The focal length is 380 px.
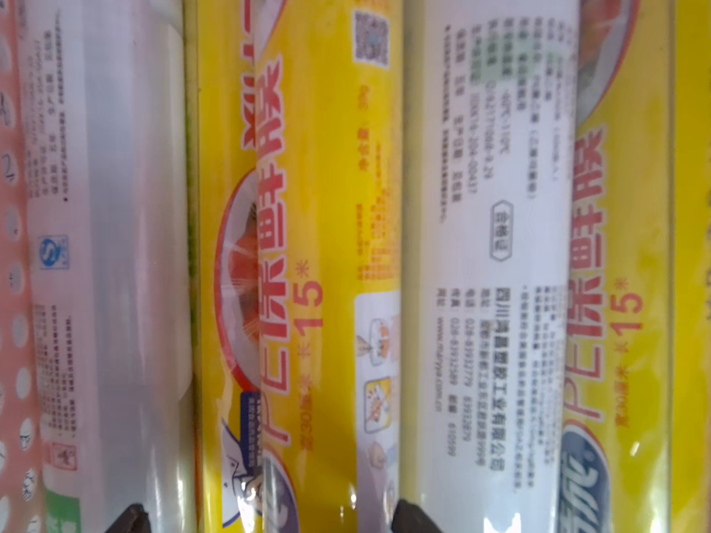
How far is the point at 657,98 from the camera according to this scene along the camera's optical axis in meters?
0.112

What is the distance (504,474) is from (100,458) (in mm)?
114

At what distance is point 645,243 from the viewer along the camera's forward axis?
4.47 inches

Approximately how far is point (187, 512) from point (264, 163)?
0.108 metres

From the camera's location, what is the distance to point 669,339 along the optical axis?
113mm

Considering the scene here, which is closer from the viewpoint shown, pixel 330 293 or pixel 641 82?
pixel 330 293

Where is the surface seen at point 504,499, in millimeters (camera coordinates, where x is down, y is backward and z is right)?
(58, -105, 38)

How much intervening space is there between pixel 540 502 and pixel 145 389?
0.114 m

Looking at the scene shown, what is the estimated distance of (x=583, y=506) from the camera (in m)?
0.119

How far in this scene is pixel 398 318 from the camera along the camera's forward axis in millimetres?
102

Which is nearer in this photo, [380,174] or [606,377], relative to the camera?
[380,174]

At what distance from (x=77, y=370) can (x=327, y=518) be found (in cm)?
8.0

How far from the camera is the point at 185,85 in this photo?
0.366 ft

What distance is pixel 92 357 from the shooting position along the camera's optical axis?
9.6cm

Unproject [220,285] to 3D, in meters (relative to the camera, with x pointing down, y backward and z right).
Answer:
(0.006, -0.111, -0.042)

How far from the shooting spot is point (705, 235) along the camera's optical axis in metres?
0.112

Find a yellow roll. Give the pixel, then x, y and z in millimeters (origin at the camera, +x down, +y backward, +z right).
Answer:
(294, 302), at (8, -91, -16)

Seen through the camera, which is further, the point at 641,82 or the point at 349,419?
the point at 641,82
